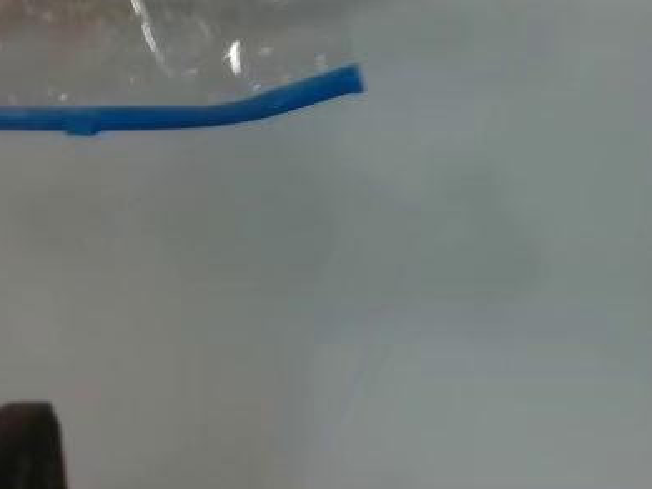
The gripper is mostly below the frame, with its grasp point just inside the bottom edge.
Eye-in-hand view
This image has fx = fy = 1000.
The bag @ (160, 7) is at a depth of 43.2 centimetres.
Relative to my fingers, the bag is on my left.
